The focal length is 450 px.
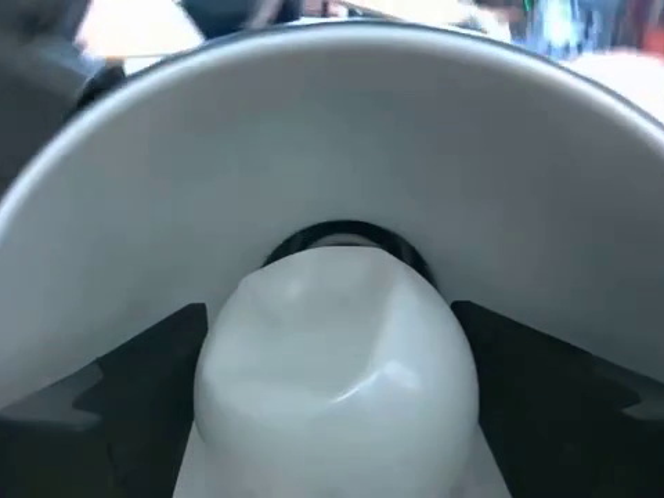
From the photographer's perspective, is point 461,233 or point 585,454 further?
point 461,233

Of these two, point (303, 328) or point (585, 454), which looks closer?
point (585, 454)

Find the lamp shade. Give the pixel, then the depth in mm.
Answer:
(69, 208), 80 mm

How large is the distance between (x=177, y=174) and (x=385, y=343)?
51 mm

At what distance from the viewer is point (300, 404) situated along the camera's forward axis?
77 mm

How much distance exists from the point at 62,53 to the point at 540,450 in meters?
0.14

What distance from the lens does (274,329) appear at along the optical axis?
0.290ft

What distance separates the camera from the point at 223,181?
93 millimetres

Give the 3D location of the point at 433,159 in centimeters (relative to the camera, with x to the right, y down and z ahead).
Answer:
(1.9, -1.7, 8.7)

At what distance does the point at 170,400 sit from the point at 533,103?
0.254ft

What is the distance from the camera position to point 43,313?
0.09 meters

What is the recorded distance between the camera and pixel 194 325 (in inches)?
3.65

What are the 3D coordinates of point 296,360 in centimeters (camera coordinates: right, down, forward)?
(-0.7, 2.1, 8.3)

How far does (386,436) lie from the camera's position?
78mm

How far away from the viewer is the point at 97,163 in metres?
0.08

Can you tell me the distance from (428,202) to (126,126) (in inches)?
2.41

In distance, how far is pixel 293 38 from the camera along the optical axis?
6.6 cm

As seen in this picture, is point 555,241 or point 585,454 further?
point 555,241
